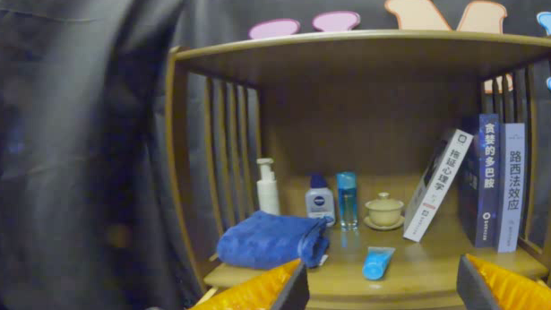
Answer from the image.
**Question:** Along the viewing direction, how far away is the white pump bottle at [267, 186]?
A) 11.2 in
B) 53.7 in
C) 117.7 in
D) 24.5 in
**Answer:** D

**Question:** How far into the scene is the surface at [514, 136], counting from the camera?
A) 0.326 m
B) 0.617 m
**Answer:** A

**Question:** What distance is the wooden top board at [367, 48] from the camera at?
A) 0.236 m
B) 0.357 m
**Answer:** B

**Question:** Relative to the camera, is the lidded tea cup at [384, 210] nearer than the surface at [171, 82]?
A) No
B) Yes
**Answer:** A

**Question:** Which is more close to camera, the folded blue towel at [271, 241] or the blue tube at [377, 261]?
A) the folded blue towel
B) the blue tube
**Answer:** B

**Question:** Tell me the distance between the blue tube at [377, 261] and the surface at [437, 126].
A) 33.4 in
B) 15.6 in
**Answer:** B

